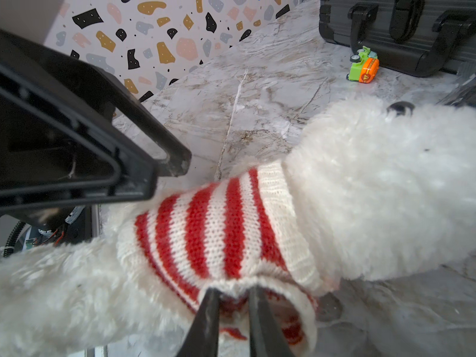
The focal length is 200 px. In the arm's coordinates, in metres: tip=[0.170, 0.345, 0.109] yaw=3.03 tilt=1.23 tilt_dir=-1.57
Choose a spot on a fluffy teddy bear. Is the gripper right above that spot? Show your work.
Fluffy teddy bear: at (390, 192)
Spot straight below the gripper: (232, 291)
Error right in the picture ≈ 0.083 m
Error up in the picture ≈ 0.034 m
Picture right, in the arm's axes = (cos(yaw), sin(yaw)) = (cos(3.03), sin(3.03)) = (-0.994, 0.111)
Picture up, in the arm's axes = (-sin(yaw), cos(yaw)) = (-0.111, -0.994)
Move = error right × picture right + error up × picture up = 0.083 × (-0.994, 0.111) + 0.034 × (-0.111, -0.994) = (-0.086, -0.025) m
New position = tip + move = (0.170, 0.345) + (-0.086, -0.025) = (0.084, 0.320) m
Distance to move = √((-0.086)² + (-0.025)²) = 0.090 m
Lined up (within 0.02 m)? 0.090 ≥ 0.02, so no
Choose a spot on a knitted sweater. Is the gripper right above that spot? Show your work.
Knitted sweater: at (220, 237)
Spot straight below the gripper: (232, 291)
Error right in the picture ≈ -0.001 m
Error up in the picture ≈ 0.017 m
Picture right, in the arm's axes = (cos(yaw), sin(yaw)) = (cos(3.03), sin(3.03)) = (-0.994, 0.111)
Picture up, in the arm's axes = (-sin(yaw), cos(yaw)) = (-0.111, -0.994)
Move = error right × picture right + error up × picture up = -0.001 × (-0.994, 0.111) + 0.017 × (-0.111, -0.994) = (-0.001, -0.017) m
New position = tip + move = (0.170, 0.345) + (-0.001, -0.017) = (0.169, 0.328) m
Distance to move = √((-0.001)² + (-0.017)²) = 0.017 m
Lined up (within 0.02 m)? 0.017 < 0.02, so yes
